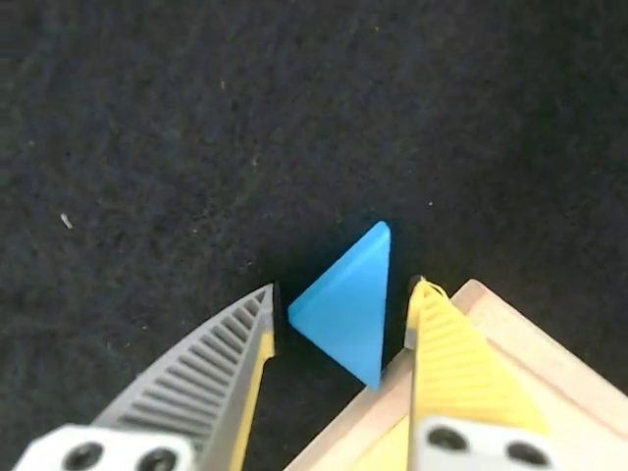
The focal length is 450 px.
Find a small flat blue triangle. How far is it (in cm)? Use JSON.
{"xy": [345, 312], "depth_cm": 10.8}
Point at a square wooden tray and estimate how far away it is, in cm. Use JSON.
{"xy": [510, 339], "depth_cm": 12.0}
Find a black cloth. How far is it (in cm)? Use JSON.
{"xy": [147, 118], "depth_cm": 9.4}
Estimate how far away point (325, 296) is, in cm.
10.7
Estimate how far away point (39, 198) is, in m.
0.10
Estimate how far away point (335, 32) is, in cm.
9.1
